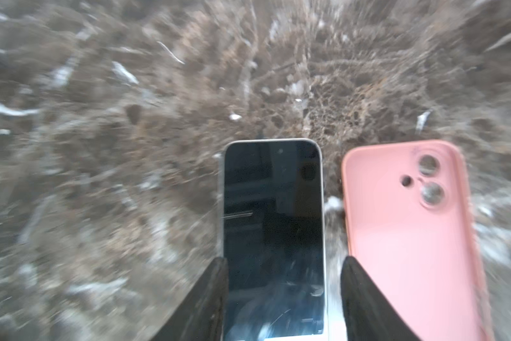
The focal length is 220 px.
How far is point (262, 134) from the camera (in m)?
0.163
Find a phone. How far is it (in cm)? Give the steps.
Location: (271, 242)
Endpoints: (220, 242), (324, 238)
Span in the image = sqrt((324 - 220)^2 + (242 - 238)^2) = 104 px
Actual span ≈ 7.1 cm
Depth = focal length * actual span / span in the image = 220 * 7.1 / 104 = 15.0 cm
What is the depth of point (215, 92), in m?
0.170
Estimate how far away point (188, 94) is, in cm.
17.2
